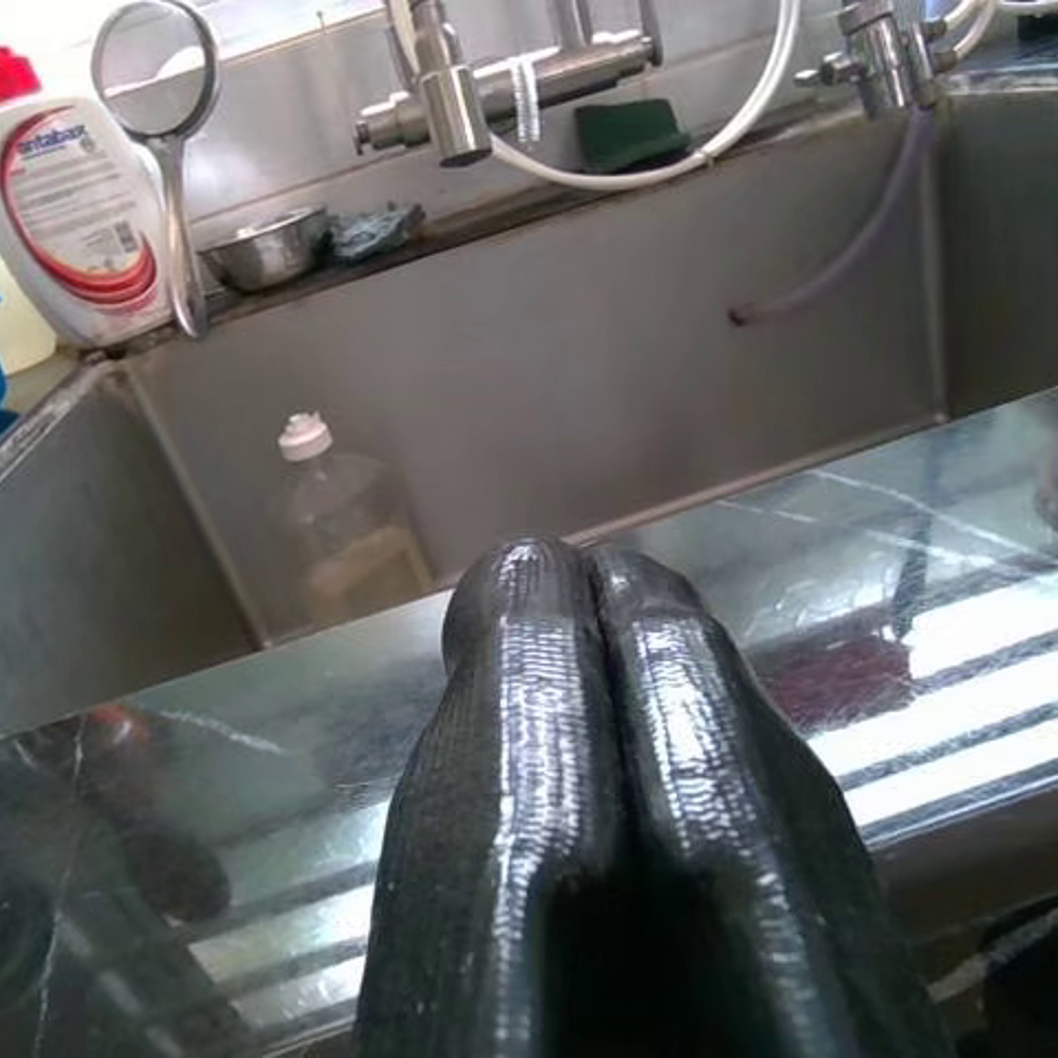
### Estimate the offset from the camera to the bottle in metres, expressed along x right, y down, z forward.
-0.098, -0.011, 0.520

